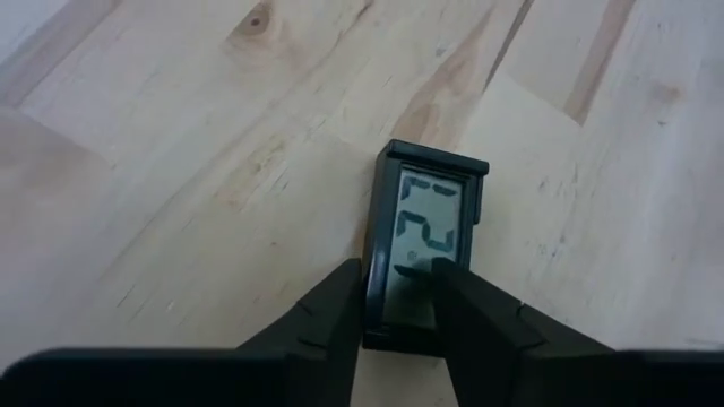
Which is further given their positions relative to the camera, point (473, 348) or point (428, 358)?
point (428, 358)

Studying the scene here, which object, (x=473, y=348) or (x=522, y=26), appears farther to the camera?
(x=522, y=26)

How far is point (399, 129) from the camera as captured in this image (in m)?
0.131

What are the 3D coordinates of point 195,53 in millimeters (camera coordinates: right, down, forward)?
(-56, -51, 120)

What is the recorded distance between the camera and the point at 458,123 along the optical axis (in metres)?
0.138

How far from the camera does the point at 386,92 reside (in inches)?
5.25

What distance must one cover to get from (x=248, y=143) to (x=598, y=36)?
0.525ft

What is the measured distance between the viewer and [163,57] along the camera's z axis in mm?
118

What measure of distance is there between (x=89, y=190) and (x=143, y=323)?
1.64 inches

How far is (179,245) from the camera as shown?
0.108 meters

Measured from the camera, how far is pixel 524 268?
0.132m

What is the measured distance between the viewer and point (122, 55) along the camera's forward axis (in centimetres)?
11.5

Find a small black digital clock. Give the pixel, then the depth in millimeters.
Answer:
(428, 231), 113 millimeters

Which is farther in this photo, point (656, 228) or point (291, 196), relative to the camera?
point (656, 228)

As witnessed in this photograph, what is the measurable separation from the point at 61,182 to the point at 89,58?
4.0 cm

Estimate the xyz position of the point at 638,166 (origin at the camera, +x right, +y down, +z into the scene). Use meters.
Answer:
(0.115, -0.017, 0.153)

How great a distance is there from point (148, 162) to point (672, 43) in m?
0.231

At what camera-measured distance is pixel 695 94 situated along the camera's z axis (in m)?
0.170
